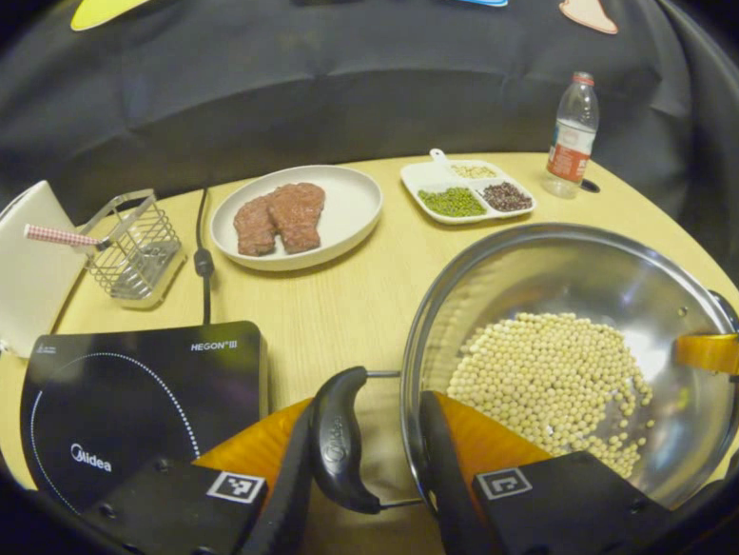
Q: By what amount is point column 491, row 286 deeper than point column 472, row 441? Answer in a sentence.
A: The range offset of point column 491, row 286 beyond point column 472, row 441 is 11.1cm.
Q: From this vantage point, how far off is point column 271, row 229? Answer in a sentence.
A: Point column 271, row 229 has a depth from the camera of 33.7cm.
Q: Camera distance of point column 284, row 98? Answer in a sentence.
A: From the lens, point column 284, row 98 is about 37.6cm away.
Q: How long would a straight line from point column 386, row 170 to point column 491, row 286 be? Answer in a sentence.
A: Point column 386, row 170 and point column 491, row 286 are 32.5cm apart.
